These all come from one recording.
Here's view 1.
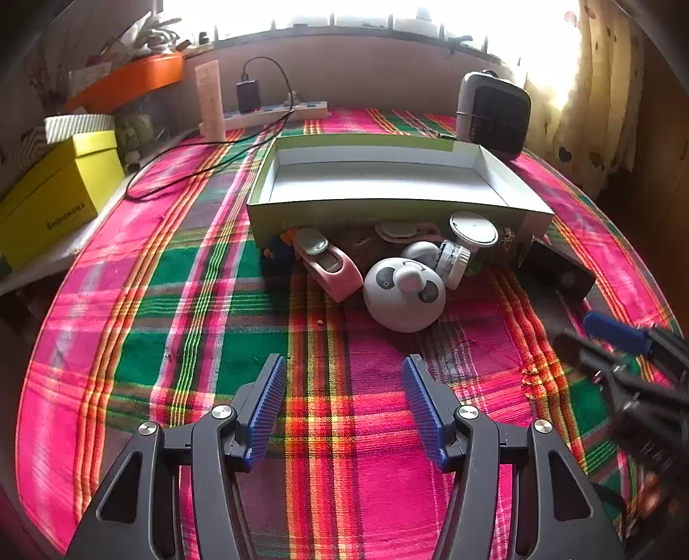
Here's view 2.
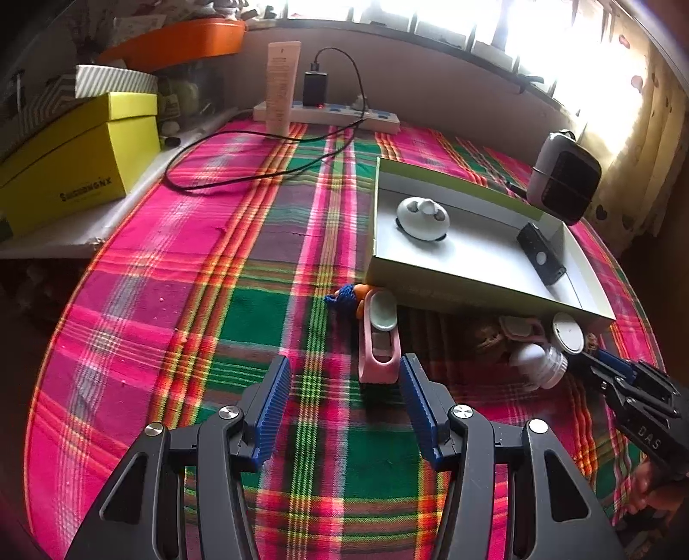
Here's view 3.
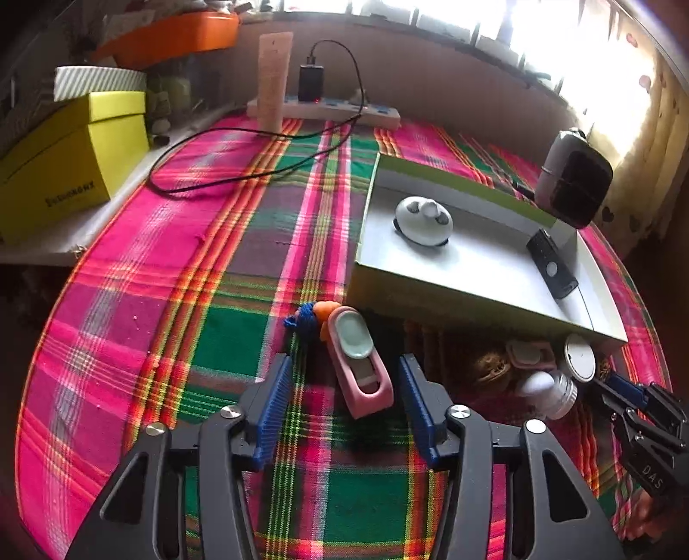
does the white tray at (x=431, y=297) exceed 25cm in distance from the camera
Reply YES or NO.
NO
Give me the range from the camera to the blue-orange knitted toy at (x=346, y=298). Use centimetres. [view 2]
approx. 15.4cm
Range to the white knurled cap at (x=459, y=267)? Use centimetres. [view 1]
approx. 14.0cm
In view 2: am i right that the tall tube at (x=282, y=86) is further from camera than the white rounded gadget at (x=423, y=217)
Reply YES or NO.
YES
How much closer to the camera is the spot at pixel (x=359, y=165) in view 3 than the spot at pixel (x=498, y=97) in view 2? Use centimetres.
16.8cm
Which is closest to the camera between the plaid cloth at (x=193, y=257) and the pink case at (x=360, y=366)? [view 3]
the pink case
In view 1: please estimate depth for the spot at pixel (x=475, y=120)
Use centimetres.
approx. 28.8cm
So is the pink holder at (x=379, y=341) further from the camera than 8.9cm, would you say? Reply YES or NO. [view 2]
YES
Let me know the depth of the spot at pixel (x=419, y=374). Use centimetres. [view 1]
approx. 9.8cm
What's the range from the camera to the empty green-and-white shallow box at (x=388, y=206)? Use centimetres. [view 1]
approx. 15.8cm
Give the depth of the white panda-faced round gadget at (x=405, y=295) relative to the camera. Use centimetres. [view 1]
approx. 13.2cm
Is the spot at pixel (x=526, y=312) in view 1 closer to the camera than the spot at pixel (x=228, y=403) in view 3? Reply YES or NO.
NO
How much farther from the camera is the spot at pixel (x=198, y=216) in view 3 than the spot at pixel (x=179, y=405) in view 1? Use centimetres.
7.6cm
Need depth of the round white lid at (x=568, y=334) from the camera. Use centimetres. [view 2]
approx. 13.3cm
